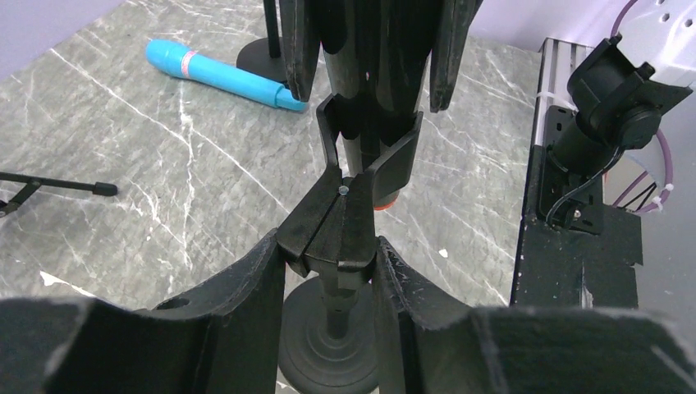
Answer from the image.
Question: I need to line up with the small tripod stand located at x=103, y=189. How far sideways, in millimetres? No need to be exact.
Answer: left: 258 millimetres

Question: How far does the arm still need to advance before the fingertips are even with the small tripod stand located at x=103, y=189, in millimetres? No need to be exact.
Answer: about 163 millimetres

